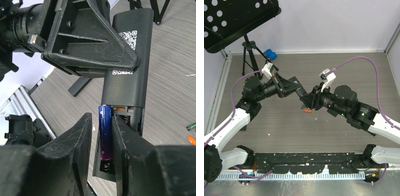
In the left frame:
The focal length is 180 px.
how far between the spot at pixel (x=138, y=27) and the remote control at (x=128, y=78)
No need to be exact. Spell it out.
five centimetres
how far between the spot at pixel (x=18, y=13) and the spot at pixel (x=109, y=98)
No need to be exact. Spell it out.
sixteen centimetres
how far between the spot at pixel (x=43, y=95) and the spot at pixel (x=116, y=105)
No need to be exact. Spell it out.
fifty-six centimetres
how far between the spot at pixel (x=99, y=24) and the spot at pixel (x=96, y=90)
No need to be exact. Spell it out.
thirty-nine centimetres
How far away does the remote control at (x=128, y=78) sit from the point where this was shot? No need to be exact. Spell it out.
fourteen centimetres
